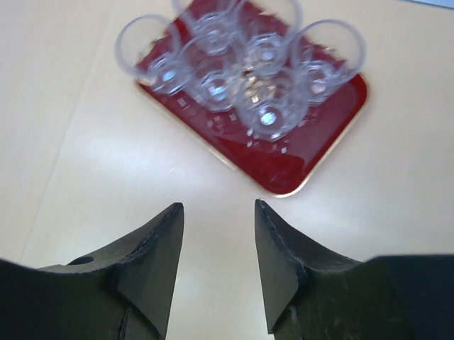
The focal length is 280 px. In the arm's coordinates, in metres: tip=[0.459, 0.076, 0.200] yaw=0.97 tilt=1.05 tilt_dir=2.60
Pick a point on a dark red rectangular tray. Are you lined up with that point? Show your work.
Dark red rectangular tray: pixel (281, 166)
Where the gripper would land if lowered vertically: (242, 215)
Offset right in the picture ~ 0.045 m
Offset up in the picture ~ 0.053 m
Picture right, in the arm's axes = (cos(yaw), sin(yaw)) = (cos(0.97), sin(0.97)) = (0.565, 0.825)
Picture up, in the arm's axes = (-sin(yaw), cos(yaw)) = (-0.825, 0.565)
Move = offset right * picture right + offset up * picture up = 0.045 * (0.565, 0.825) + 0.053 * (-0.825, 0.565) = (-0.018, 0.067) m
Goal = tip + move = (0.459, 0.076) + (-0.018, 0.067) = (0.441, 0.143) m
Length of the move = sqrt((-0.018)**2 + 0.067**2) = 0.069 m
Lined up (within 0.02 m)? 0.069 >= 0.02, so no
